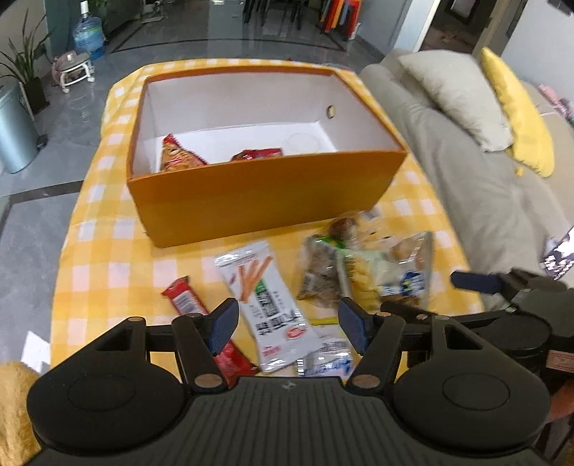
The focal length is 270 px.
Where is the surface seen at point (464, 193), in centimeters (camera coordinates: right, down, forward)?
(41.6, -11.1, 53.0)

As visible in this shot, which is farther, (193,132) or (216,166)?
(193,132)

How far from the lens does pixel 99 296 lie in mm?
240

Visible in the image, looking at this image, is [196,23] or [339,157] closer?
[339,157]

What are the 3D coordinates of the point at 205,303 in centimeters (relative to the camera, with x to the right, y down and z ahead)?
(-8.7, 6.7, 26.7)

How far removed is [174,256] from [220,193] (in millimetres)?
102

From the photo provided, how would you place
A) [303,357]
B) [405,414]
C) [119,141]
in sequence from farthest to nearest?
[119,141], [303,357], [405,414]

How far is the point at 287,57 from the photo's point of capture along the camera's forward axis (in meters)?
1.636

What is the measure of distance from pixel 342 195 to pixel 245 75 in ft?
0.757

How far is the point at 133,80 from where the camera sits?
0.526 m

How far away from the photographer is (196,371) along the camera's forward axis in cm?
6.4

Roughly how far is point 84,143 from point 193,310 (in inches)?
45.49

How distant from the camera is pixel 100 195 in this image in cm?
30.2

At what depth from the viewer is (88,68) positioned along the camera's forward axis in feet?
3.667

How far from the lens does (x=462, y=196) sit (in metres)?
0.531

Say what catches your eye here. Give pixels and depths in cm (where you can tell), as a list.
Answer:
- metal bin [13, 128]
- red bar [187, 296]: 25.1 cm
- white breadstick pack [265, 304]: 26.7 cm
- clear cookie bag [405, 276]
- beige pillow [455, 97]: 58.6 cm
- water bottle [87, 34]

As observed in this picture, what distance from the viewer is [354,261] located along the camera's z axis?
24.6cm

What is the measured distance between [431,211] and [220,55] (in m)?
1.823
